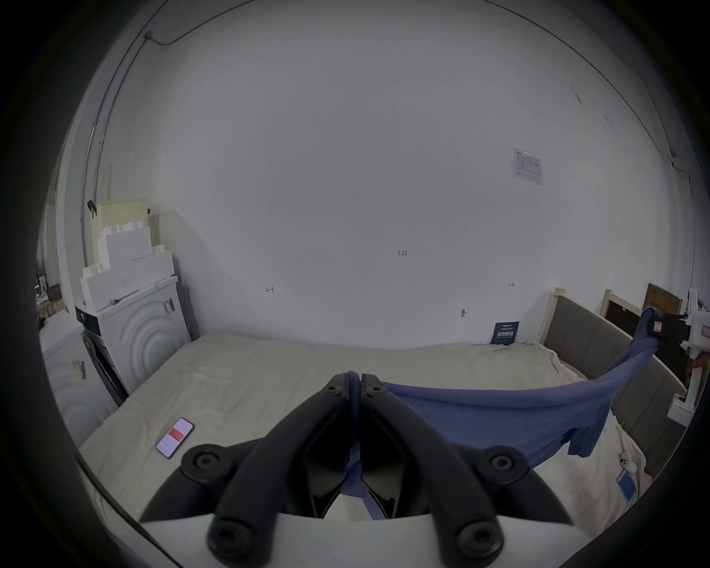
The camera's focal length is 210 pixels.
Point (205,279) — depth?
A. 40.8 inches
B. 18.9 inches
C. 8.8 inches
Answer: A. 40.8 inches
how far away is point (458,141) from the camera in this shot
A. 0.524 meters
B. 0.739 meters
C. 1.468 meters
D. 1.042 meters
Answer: B. 0.739 meters
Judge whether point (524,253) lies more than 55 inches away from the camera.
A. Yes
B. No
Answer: B. No
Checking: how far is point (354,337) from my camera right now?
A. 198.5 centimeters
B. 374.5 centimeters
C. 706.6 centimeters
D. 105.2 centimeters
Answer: D. 105.2 centimeters
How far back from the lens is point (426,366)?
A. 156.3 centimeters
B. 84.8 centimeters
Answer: B. 84.8 centimeters
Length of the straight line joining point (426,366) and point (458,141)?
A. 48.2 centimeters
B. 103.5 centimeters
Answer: B. 103.5 centimeters
